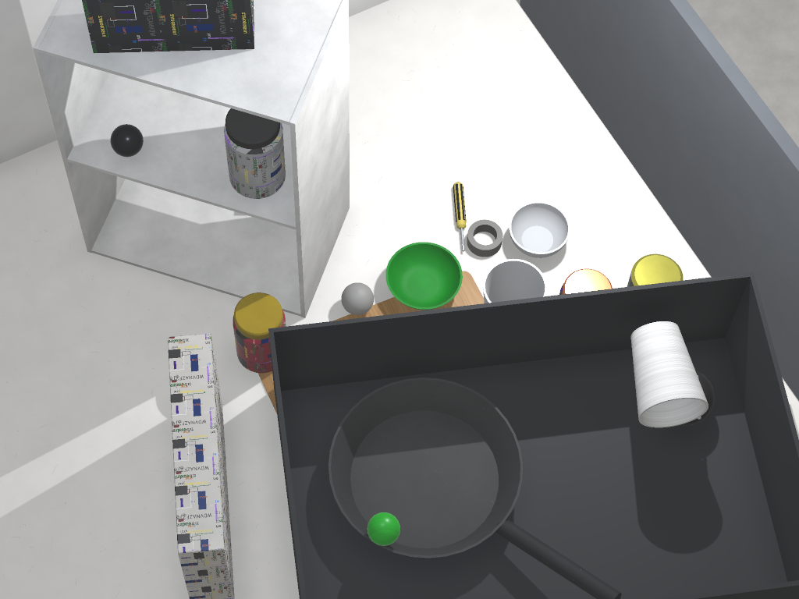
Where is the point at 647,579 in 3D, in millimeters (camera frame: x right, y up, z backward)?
(303, -343, -2174)

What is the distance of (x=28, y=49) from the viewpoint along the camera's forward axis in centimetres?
227.0

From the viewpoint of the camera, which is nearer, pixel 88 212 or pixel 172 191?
pixel 172 191

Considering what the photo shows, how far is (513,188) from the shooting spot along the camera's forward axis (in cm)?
244.0

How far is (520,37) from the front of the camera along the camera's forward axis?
8.397 feet

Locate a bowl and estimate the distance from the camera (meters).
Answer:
(539, 229), 2.405 meters

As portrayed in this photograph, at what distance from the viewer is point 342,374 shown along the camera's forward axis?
2.27 m

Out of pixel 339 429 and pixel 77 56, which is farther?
pixel 339 429

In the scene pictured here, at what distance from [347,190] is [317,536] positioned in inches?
18.57

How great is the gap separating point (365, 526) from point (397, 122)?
0.61m

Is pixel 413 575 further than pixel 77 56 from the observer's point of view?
Yes

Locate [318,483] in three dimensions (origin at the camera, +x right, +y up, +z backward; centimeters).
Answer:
(-10.1, -23.0, -222.4)

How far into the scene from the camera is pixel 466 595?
2160mm

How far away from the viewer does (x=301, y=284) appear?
88.88 inches

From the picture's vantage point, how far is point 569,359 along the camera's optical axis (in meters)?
2.31

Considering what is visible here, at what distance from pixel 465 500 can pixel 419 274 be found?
12.84 inches

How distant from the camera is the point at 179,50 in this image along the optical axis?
1.97 m

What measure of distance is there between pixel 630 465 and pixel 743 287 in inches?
10.45
